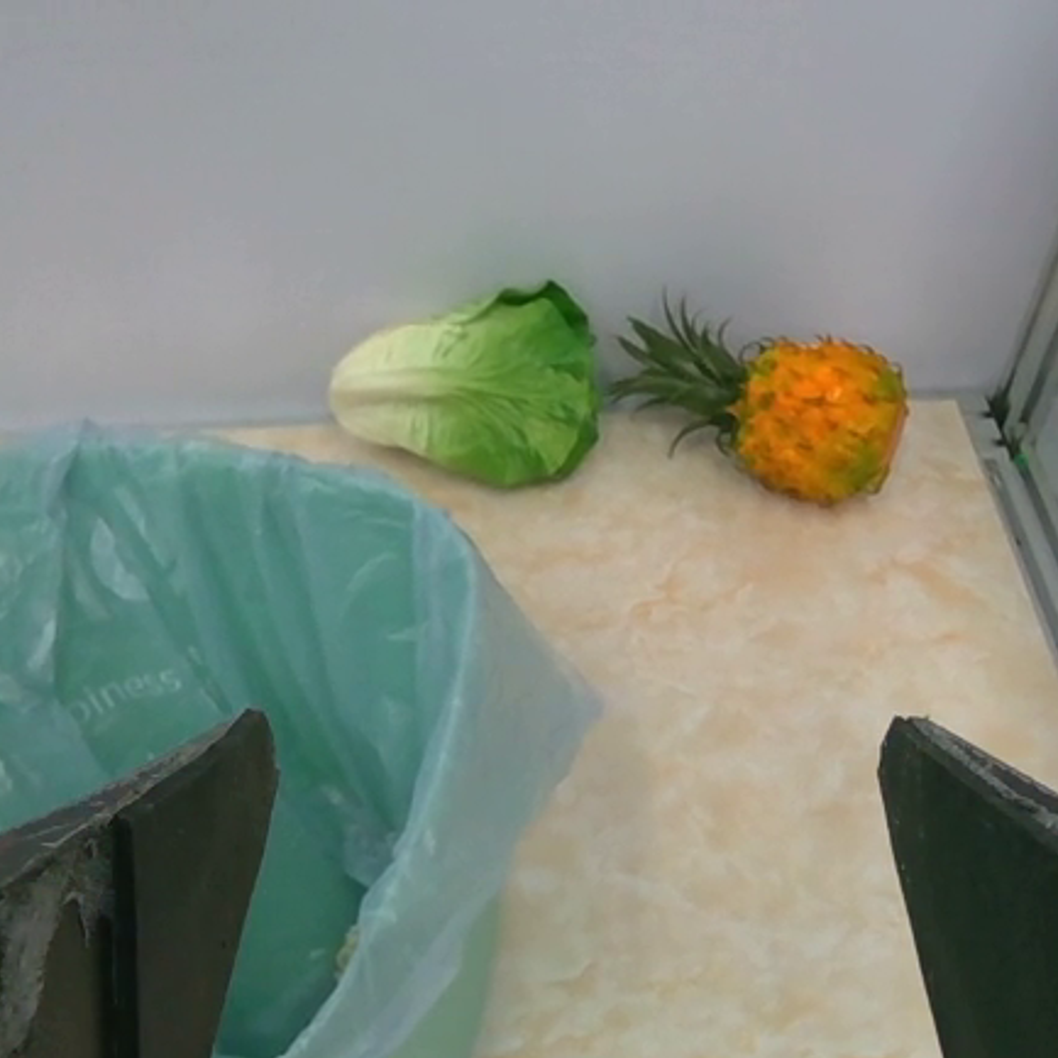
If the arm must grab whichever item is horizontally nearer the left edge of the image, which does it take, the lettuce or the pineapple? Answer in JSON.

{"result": "the lettuce"}

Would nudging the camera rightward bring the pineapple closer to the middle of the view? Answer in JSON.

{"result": "yes"}

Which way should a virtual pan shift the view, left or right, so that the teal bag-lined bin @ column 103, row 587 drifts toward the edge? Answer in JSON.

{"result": "right"}

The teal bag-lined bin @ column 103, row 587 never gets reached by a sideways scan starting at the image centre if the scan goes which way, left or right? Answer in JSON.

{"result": "right"}

